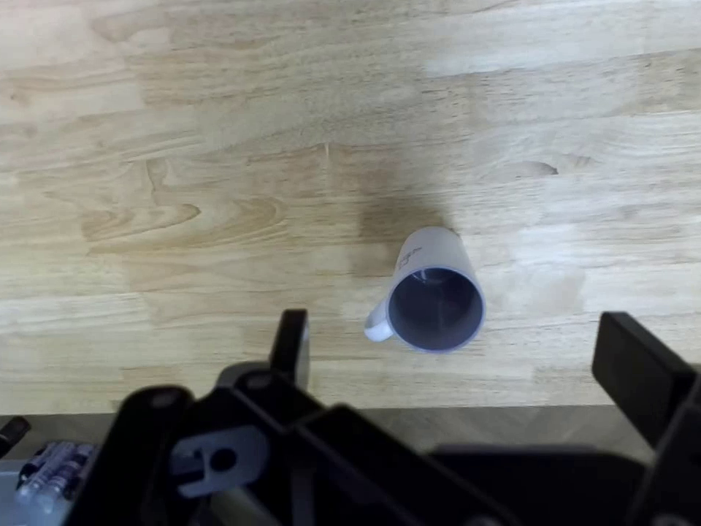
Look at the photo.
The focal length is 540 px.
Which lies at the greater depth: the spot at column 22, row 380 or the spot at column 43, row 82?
The more distant is the spot at column 22, row 380.
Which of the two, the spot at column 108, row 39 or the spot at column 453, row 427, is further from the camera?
the spot at column 453, row 427
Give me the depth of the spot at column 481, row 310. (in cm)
Roughly 44.5 centimetres.
